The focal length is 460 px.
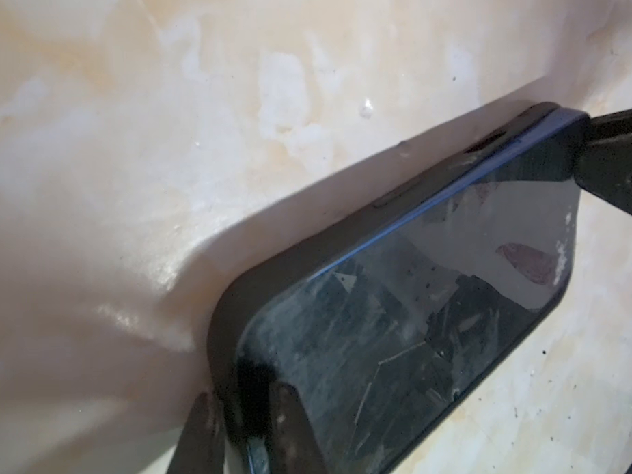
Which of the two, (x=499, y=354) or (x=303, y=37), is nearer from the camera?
(x=303, y=37)

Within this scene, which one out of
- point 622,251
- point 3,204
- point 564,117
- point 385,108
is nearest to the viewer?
point 3,204

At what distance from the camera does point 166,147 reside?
8.0 centimetres

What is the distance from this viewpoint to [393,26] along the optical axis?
11.2cm

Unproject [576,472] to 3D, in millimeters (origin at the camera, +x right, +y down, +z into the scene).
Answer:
(136, 114, 296)

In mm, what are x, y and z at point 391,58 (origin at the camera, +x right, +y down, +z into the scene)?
(19, -42, 114)

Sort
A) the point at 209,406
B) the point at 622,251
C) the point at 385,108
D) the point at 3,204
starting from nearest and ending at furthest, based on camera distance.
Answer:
the point at 3,204
the point at 209,406
the point at 385,108
the point at 622,251

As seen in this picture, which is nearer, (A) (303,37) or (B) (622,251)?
(A) (303,37)

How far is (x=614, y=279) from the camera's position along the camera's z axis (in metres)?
0.27

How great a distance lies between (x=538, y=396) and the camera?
0.23 m

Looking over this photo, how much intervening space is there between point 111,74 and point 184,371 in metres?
0.06

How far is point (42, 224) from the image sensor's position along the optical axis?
70mm

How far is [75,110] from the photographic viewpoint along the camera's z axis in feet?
0.22

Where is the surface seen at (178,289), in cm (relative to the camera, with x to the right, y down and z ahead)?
(-2.8, 1.0, 9.1)

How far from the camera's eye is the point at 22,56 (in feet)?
0.20

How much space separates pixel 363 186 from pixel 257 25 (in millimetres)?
49

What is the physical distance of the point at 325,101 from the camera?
10.4 centimetres

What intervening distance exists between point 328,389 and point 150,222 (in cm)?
5.7

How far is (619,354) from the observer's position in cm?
30.0

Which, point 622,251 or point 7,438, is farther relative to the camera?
point 622,251

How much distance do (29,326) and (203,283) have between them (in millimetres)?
33

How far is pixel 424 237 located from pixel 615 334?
216mm

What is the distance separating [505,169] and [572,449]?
0.20 m
